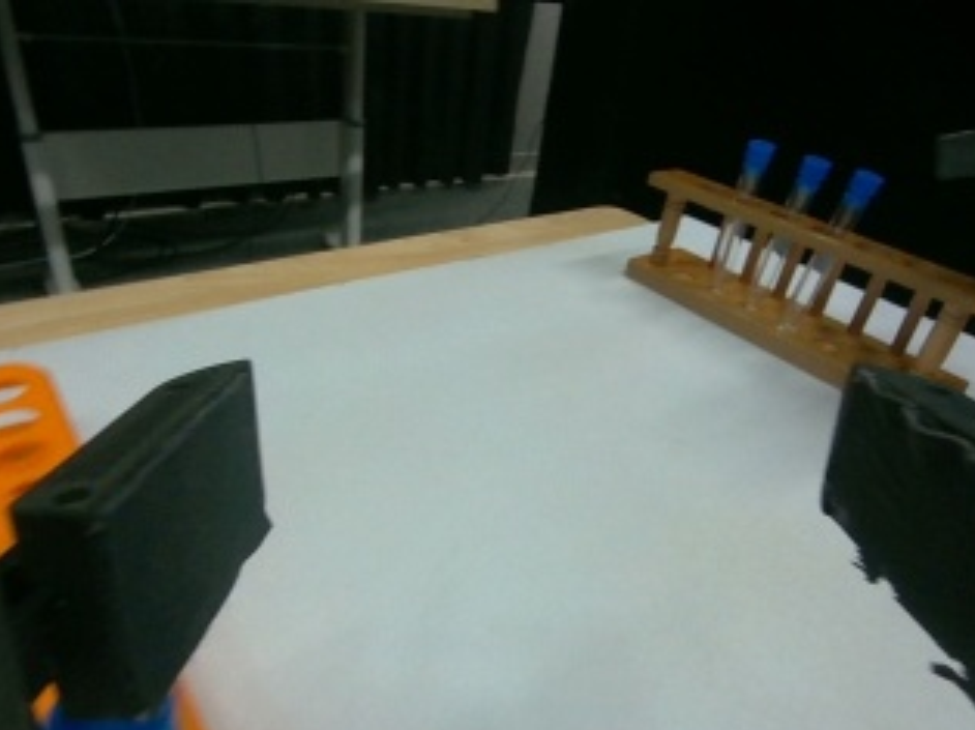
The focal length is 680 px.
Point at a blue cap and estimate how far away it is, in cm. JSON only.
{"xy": [861, 187], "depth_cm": 40.8}
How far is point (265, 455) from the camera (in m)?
0.317
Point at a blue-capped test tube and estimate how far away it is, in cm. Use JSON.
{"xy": [762, 147], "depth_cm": 44.9}
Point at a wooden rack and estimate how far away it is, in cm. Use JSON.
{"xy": [821, 346], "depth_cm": 45.1}
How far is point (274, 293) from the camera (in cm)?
49.6
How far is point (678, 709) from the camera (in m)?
0.232
